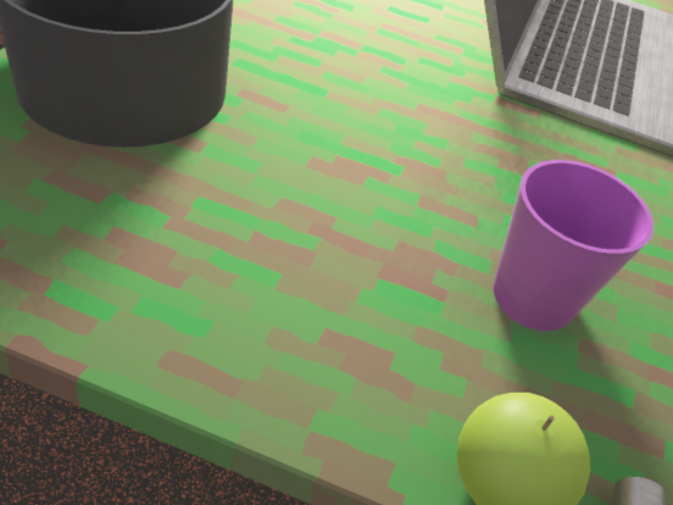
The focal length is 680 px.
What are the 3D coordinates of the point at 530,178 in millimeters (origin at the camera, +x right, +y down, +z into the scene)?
(123, -46, 426)

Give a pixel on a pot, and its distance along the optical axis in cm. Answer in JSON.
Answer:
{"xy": [107, 66], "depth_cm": 46.0}

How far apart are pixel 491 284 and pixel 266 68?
11.58 inches

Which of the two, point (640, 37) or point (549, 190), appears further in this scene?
point (640, 37)

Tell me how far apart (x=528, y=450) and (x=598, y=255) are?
125 mm

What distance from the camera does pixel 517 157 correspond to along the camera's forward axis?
23.04 inches

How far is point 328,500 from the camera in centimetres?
36.6

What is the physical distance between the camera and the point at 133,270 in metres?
0.43

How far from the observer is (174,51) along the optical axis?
471 millimetres

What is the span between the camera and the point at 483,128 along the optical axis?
60.8 cm

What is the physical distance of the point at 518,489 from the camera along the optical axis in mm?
318

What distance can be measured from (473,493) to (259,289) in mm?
182

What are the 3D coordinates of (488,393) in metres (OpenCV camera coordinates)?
(0.092, 0.085, 0.411)

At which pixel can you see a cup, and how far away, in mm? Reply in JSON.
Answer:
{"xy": [556, 264], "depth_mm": 398}

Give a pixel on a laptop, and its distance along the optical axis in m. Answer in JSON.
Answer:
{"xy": [596, 54], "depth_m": 0.718}

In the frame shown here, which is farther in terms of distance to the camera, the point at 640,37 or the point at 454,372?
the point at 640,37

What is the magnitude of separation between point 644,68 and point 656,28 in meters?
0.12

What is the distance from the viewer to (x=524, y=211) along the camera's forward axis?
40.0cm

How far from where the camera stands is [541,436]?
324mm
